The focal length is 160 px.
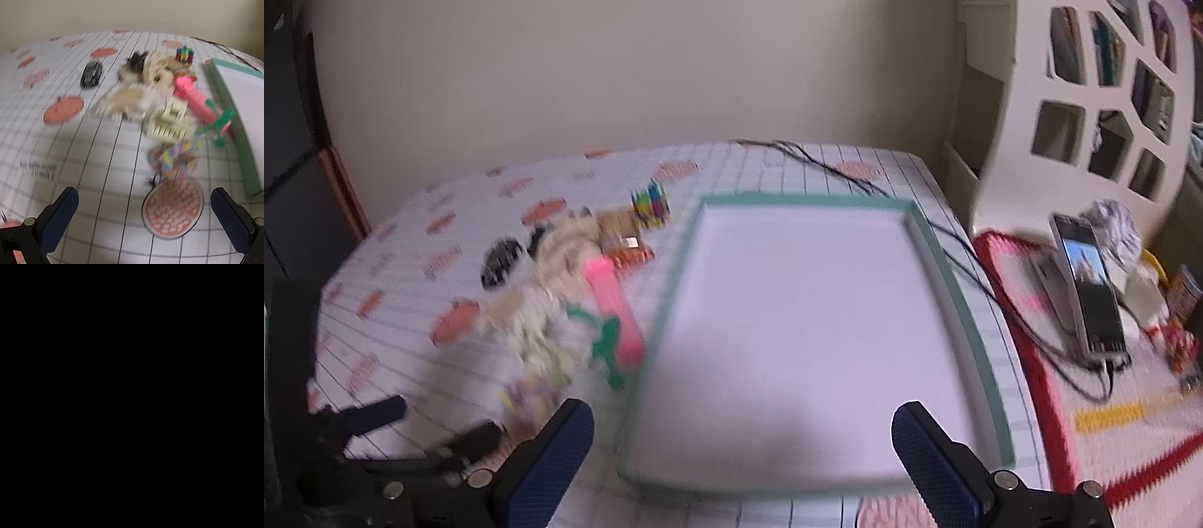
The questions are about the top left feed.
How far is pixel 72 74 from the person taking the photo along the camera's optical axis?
30.4 cm

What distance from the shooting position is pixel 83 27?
1.825 ft

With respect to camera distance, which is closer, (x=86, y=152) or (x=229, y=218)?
(x=229, y=218)

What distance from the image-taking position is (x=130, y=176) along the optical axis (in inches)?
6.53

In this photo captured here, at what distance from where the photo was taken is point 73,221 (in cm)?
13.6

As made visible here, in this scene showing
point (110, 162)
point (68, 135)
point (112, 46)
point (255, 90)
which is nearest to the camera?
point (110, 162)

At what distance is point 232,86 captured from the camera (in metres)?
0.27

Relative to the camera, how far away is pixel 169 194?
15.1 centimetres

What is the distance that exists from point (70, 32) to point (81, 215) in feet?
2.43

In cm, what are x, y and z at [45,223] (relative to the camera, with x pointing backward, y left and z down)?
(-6.1, 4.5, 4.5)

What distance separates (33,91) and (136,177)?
283mm

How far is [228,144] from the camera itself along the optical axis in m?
0.19

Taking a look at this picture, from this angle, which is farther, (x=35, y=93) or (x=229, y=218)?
(x=35, y=93)

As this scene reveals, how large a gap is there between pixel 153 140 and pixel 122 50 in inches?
11.21

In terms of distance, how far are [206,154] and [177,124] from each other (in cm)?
5.4

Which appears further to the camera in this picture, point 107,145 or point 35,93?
point 35,93

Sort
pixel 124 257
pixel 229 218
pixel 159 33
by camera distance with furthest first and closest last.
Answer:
pixel 159 33
pixel 124 257
pixel 229 218

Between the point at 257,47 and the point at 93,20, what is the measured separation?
2.309ft

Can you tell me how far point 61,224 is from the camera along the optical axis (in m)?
0.07

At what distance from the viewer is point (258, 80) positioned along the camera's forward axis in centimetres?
29.1

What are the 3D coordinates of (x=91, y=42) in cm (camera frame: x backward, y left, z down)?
(-43.1, 13.5, -28.7)

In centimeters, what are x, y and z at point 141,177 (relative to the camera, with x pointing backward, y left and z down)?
(-16.5, -1.1, 4.9)

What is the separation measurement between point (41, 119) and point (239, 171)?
30.3 centimetres
